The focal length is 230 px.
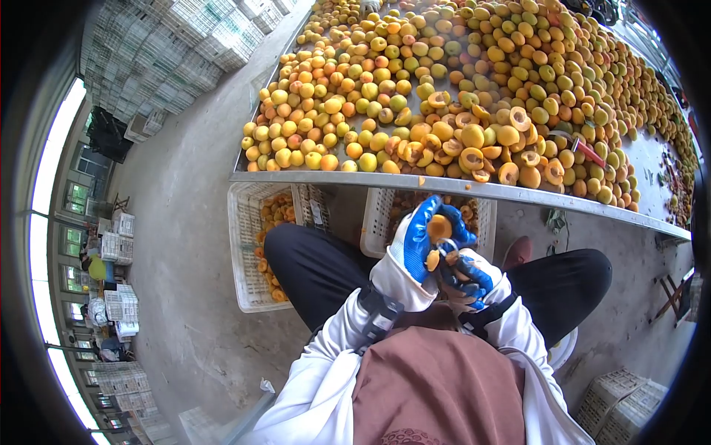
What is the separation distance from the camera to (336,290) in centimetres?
43.7

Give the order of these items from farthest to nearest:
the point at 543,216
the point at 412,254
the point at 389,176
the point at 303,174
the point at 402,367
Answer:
the point at 543,216
the point at 303,174
the point at 389,176
the point at 412,254
the point at 402,367

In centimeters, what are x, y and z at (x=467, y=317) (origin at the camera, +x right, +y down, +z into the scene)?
(19.3, 18.0, 37.0)

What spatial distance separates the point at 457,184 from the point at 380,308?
0.854 feet

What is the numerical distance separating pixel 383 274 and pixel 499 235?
2.107 feet

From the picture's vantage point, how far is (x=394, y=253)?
0.316 m

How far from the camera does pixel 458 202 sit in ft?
2.483

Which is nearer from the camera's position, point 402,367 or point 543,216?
point 402,367

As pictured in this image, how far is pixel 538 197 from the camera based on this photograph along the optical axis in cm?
33.6

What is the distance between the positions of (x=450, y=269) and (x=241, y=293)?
753 mm

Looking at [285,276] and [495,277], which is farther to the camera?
[285,276]

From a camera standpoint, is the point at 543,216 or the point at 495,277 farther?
the point at 543,216

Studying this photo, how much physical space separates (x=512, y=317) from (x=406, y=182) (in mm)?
320

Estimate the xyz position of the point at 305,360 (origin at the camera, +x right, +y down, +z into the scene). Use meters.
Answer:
(-0.096, 0.227, 0.315)

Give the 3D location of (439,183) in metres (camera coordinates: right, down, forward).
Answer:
(0.141, -0.073, 0.407)

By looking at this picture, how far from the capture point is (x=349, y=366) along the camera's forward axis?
10.01 inches

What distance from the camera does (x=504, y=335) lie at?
30.1cm

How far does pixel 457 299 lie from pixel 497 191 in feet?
0.677

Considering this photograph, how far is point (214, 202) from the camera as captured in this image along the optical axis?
49.10 inches

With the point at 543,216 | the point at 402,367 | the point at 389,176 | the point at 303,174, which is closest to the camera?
the point at 402,367

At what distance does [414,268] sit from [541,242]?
0.704m

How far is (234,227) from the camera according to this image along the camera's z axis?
801 mm

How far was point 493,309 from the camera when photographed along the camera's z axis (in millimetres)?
326
